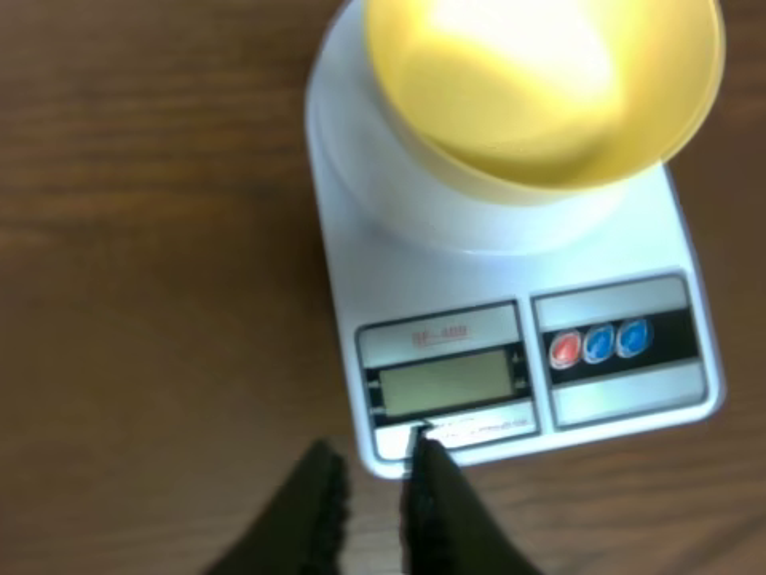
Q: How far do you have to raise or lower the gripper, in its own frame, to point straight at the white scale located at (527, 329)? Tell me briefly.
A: Move 37 millimeters down.
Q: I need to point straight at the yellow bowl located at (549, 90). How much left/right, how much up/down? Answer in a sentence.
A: Depth aside, aligning with the yellow bowl located at (549, 90) needs a move of 71 millimeters to the right and 52 millimeters up.
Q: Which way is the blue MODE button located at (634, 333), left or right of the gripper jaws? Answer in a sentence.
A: The lateral correction needed for the blue MODE button located at (634, 333) is to the right.
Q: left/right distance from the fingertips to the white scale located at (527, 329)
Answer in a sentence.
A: Measured left/right from the fingertips, the white scale located at (527, 329) sits 62 millimeters to the right.
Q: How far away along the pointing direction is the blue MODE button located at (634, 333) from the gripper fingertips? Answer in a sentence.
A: For the fingertips to be even with the blue MODE button located at (634, 333), the arm must advance 113 millimeters.
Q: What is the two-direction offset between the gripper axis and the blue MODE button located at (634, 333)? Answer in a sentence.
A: Move the gripper 107 millimeters to the right and 39 millimeters down.
